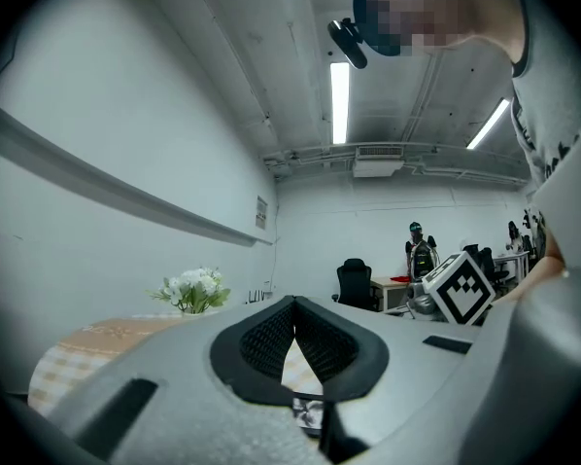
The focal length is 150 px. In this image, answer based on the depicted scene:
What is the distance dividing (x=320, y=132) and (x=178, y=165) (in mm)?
2120

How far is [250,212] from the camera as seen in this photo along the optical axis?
85.60 inches

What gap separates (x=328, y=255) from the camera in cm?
282.6

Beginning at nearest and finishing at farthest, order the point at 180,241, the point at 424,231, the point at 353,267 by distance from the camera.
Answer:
1. the point at 180,241
2. the point at 353,267
3. the point at 424,231

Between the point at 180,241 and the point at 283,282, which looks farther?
the point at 283,282

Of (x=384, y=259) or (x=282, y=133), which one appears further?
(x=384, y=259)

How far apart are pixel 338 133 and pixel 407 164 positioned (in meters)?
1.720

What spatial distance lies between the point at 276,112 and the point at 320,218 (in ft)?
6.894

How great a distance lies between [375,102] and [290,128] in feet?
4.838

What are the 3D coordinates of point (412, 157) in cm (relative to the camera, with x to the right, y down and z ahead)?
(245.1, -148.1, 220.8)

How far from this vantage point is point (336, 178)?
3.035 m

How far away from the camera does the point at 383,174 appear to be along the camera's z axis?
2.600 metres

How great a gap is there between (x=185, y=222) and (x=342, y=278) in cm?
213.1

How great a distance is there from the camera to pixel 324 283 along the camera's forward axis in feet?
8.988

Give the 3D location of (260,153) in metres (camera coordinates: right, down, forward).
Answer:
(-0.557, -1.473, 2.483)

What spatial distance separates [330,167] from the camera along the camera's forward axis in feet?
10.041

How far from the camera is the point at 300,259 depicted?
2.925 m

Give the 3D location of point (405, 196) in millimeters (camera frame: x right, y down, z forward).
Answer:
(2499, -742, 2638)

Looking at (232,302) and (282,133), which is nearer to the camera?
(232,302)

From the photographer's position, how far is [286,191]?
10.687 feet

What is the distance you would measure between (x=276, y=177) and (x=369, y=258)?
2652 millimetres

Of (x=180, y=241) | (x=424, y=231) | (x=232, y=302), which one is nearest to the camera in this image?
(x=180, y=241)

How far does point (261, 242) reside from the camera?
2675 mm
